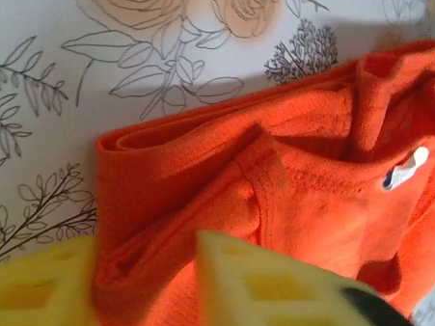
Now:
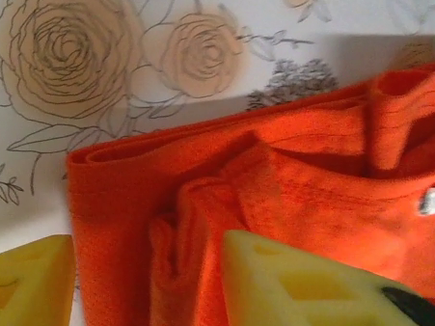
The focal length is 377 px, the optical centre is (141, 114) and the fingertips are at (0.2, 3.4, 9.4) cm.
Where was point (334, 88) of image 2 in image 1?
[335, 58]
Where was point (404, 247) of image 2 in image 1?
[367, 220]
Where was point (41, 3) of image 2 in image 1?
out of view
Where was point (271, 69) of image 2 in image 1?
[296, 25]
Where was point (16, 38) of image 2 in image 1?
out of view
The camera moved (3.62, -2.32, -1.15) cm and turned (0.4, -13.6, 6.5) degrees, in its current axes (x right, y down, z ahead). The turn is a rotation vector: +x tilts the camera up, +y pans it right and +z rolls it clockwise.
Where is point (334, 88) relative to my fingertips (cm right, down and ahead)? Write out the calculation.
Same point in image 1: (335, 58)
Lens distortion: small
Without the rotation = (335, 58) rotated by (-0.4, 13.6, -6.5) degrees = (457, 20)
Disparity in x = 457 − 334 = 123 px
Pixels from centre = 457 − 141 = 316 px
Depth = (focal length × move right − pixels from centre × move ahead) ÷ disparity = (377 × 3.62 − 316 × (-1.15)) ÷ 123 = (1364.74 − (-363.4)) ÷ 123 = 1728.14 ÷ 123 = 14.0 cm
Right of the camera = (x − centre x) × depth ÷ focal length = (334 − 141) × 14.0 ÷ 377 = 7.2 cm
Down from the camera = (y − centre y) × depth ÷ focal length = (88 − 114) × 14.0 ÷ 377 = -1.0 cm
From the fingertips = (right, down, depth) − fingertips = (7.2, -1.0, 14.0) − (0.2, 3.4, 9.4) = (7.0, -4.4, 4.6) cm
Between the fingers? no
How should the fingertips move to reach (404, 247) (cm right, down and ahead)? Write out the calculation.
Same point in image 1: (367, 220)
Lens distortion: small
Without the rotation = (367, 220) rotated by (-0.4, 13.6, -6.5) degrees = (527, 208)
Disparity in x = 527 − 404 = 123 px
Pixels from centre = 527 − 141 = 386 px
Depth = (focal length × move right − pixels from centre × move ahead) ÷ disparity = (377 × 3.62 − 386 × (-1.15)) ÷ 123 = (1364.74 − (-443.9)) ÷ 123 = 1808.64 ÷ 123 = 14.7 cm
Right of the camera = (x − centre x) × depth ÷ focal length = (404 − 141) × 14.7 ÷ 377 = 10.3 cm
Down from the camera = (y − centre y) × depth ÷ focal length = (247 − 114) × 14.7 ÷ 377 = 5.2 cm
From the fingertips = (right, down, depth) − fingertips = (10.3, 5.2, 14.7) − (0.2, 3.4, 9.4) = (10.1, 1.8, 5.3) cm
Between the fingers? no
